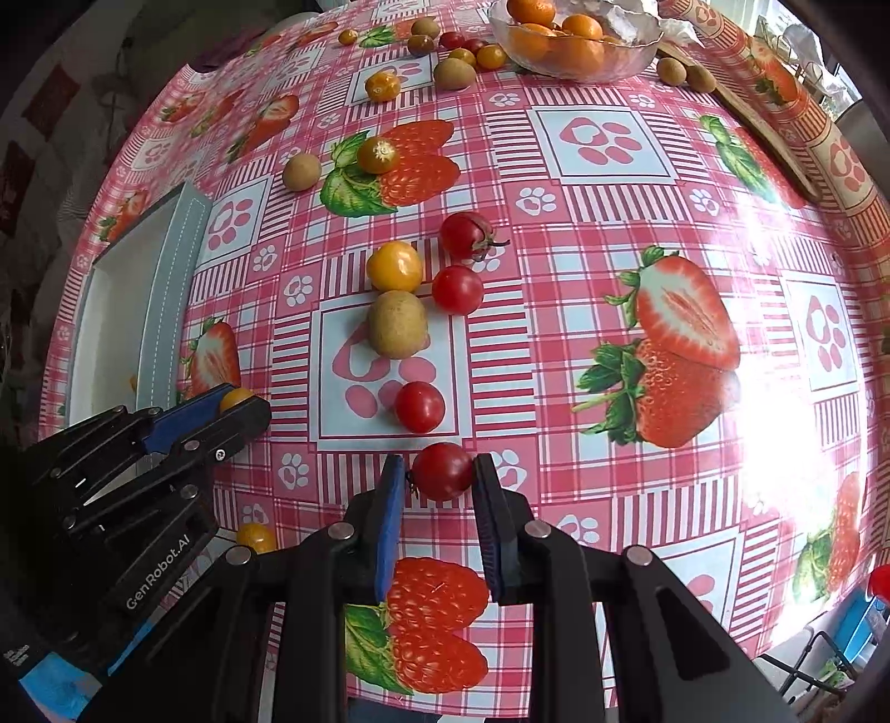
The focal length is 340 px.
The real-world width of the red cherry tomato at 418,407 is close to 2.0 cm.
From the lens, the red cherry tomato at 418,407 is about 12.5 cm away.
